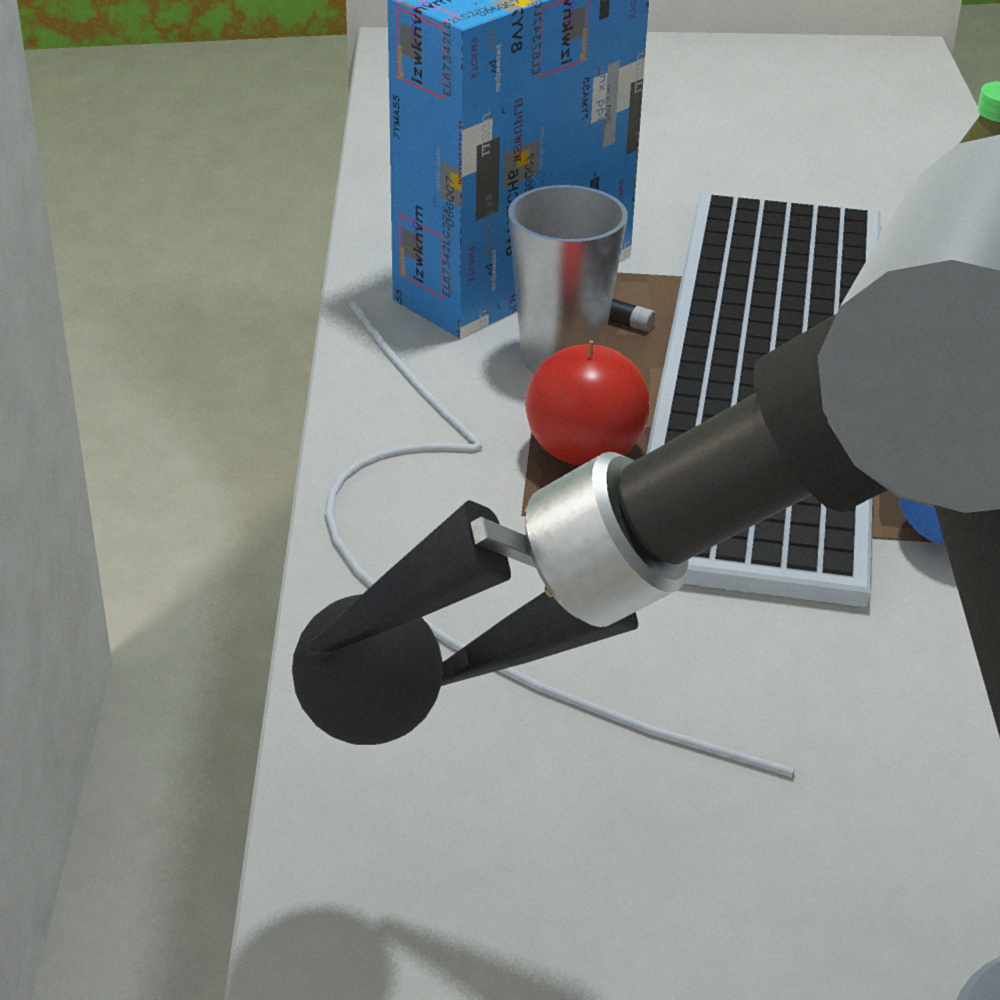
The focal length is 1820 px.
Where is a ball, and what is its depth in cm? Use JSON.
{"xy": [369, 680], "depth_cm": 72.5}
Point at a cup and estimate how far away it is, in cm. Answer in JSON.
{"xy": [564, 269], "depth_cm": 108.0}
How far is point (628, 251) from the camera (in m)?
1.261
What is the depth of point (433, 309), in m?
1.182
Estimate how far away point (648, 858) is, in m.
0.824
